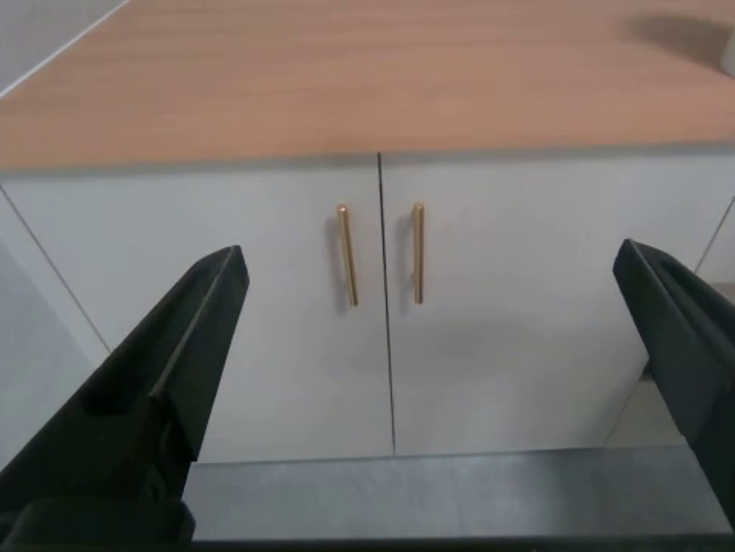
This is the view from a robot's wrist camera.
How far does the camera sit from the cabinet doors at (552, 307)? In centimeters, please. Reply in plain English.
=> From where the picture was taken, the cabinet doors at (552, 307) is about 65.4 centimeters away.
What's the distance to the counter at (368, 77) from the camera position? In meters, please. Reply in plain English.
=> The depth of the counter at (368, 77) is 0.566 meters.
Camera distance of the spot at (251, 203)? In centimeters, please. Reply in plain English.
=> The spot at (251, 203) appears at a camera distance of 51.9 centimeters.
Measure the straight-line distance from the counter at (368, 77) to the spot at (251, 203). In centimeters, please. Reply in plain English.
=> From the counter at (368, 77) to the spot at (251, 203) it is 19.7 centimeters.
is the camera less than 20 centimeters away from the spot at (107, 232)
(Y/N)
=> N
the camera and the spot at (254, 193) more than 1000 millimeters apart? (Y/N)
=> N
